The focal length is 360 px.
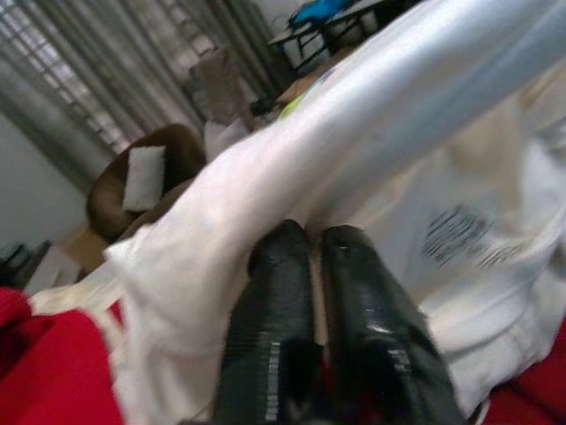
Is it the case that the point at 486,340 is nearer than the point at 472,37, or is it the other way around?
the point at 472,37

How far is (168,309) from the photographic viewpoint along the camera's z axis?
0.348ft

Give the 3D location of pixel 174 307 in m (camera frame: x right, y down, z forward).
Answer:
(-0.032, 0.028, 0.103)

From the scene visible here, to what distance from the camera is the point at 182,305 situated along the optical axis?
0.100 m

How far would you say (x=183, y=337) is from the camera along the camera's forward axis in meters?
0.110

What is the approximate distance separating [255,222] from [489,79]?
6.0cm

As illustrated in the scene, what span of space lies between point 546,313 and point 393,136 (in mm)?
148

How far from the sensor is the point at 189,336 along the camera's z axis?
4.22 inches

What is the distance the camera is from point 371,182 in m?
0.089

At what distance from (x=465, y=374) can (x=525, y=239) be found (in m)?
0.071

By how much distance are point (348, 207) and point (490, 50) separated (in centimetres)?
4.6

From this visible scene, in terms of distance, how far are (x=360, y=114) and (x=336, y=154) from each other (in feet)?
0.033

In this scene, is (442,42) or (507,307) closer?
(442,42)

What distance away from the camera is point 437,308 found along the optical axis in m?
0.175

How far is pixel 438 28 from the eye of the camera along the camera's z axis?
2.86 inches

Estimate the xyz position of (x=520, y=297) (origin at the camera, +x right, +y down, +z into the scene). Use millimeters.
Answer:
(109, 39, 165)

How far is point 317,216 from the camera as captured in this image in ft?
0.299

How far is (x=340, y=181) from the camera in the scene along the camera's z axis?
0.087m

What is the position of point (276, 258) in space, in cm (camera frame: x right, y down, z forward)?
(-0.2, 0.9, 7.3)

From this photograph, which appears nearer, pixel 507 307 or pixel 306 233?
pixel 306 233
